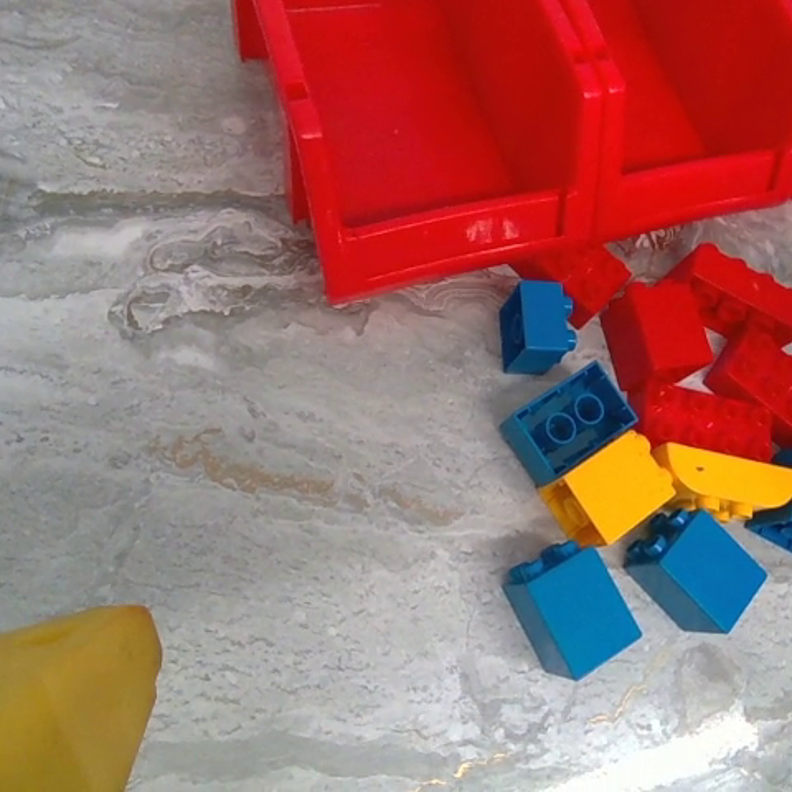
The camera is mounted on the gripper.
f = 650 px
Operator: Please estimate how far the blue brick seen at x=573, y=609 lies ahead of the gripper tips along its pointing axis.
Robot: Approximately 11.2 cm.
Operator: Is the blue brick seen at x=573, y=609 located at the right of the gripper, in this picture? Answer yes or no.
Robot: Yes
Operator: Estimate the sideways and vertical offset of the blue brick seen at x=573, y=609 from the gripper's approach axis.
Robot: 3.5 cm right; 10.1 cm down.
